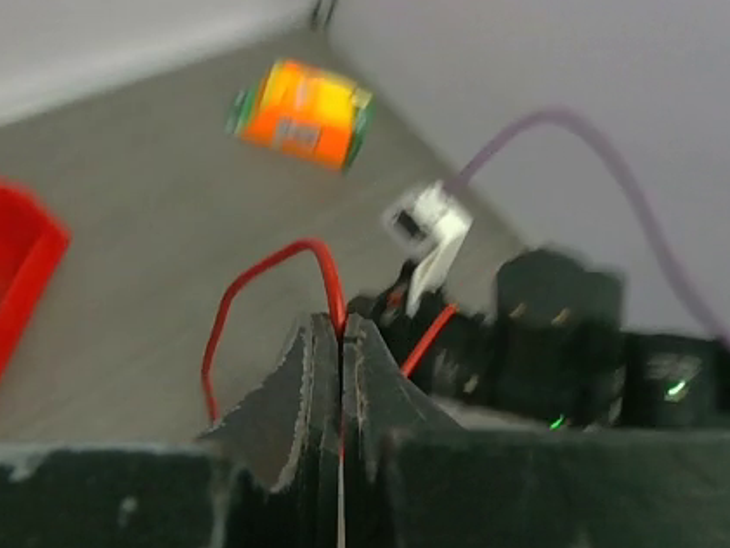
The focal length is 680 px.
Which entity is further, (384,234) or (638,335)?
(384,234)

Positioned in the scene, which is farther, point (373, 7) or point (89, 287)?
point (373, 7)

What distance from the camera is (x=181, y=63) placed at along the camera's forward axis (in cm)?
84.5

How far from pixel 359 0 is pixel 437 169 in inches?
10.69

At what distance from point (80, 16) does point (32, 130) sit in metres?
0.135

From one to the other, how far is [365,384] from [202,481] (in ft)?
0.225

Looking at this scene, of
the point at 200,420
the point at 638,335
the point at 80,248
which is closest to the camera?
the point at 638,335

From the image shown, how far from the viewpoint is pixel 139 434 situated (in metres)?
0.587

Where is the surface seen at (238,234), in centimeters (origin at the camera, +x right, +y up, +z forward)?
(-13.6, 4.2, 73.1)

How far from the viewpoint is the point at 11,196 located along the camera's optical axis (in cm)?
58.7

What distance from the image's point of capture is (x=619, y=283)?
36.5cm

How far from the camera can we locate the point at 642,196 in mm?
763

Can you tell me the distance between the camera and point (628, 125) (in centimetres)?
73.8

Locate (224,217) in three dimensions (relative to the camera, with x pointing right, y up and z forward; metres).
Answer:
(-0.153, 0.062, 0.738)

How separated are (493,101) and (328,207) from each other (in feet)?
0.833

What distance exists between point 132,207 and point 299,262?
18.4cm

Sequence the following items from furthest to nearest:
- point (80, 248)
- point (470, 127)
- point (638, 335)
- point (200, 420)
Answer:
1. point (470, 127)
2. point (80, 248)
3. point (200, 420)
4. point (638, 335)

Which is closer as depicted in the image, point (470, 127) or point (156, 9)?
point (156, 9)

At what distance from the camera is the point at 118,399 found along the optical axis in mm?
597

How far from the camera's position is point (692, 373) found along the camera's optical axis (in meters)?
0.384

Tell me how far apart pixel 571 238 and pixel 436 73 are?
27.9cm

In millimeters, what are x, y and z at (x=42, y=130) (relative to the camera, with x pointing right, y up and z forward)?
(-350, 155, 724)

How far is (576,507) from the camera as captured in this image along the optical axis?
1.30 inches
